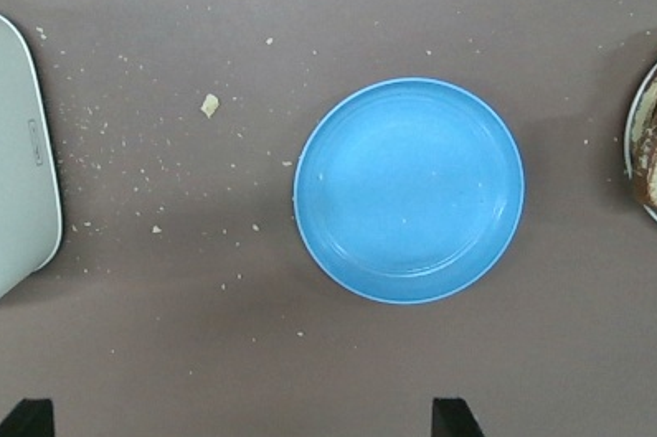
Operator: is the plate at <406, 197> more right than the gripper fingers
Robot: Yes
Operator: What forward advance puts the fingertips level with the plate at <406, 197>?
Robot: 40.4 centimeters
